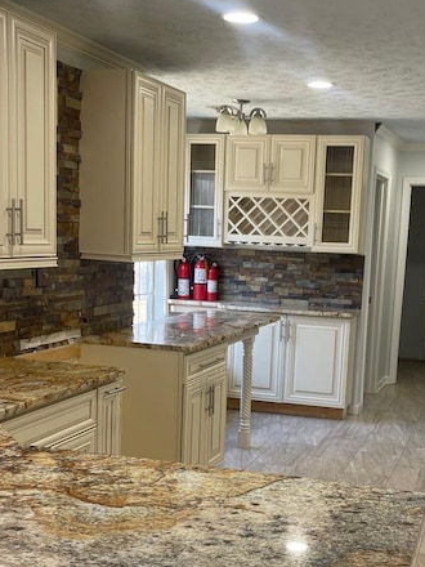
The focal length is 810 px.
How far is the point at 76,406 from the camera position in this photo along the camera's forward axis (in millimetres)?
3237

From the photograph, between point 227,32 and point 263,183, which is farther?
point 263,183

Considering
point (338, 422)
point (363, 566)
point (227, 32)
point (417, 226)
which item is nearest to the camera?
point (363, 566)

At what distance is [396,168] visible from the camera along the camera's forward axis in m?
7.79

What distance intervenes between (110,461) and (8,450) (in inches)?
11.5

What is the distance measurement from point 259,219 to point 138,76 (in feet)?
8.71

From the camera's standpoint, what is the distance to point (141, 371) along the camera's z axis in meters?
4.22

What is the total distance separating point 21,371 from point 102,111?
155 cm

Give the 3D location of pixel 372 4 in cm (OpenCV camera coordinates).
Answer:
(62, -107, 325)

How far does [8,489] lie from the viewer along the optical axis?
1.83 meters

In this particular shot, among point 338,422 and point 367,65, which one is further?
point 338,422

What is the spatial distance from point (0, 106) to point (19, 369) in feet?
3.40

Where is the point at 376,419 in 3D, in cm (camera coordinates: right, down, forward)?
(136, 112, 659)

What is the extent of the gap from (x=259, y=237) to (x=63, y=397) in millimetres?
3844

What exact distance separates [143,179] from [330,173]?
2.60 metres

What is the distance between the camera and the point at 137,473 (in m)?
1.96

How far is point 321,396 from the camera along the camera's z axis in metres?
6.61

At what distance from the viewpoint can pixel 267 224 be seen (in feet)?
22.0

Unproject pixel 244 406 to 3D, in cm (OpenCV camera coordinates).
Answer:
(22, 88, 572)

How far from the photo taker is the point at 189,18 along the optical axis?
3648 millimetres

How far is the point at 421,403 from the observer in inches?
285

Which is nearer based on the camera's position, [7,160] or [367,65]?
[7,160]

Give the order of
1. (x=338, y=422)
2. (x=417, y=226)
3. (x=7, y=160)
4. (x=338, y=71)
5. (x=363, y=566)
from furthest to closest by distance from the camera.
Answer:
(x=417, y=226)
(x=338, y=422)
(x=338, y=71)
(x=7, y=160)
(x=363, y=566)
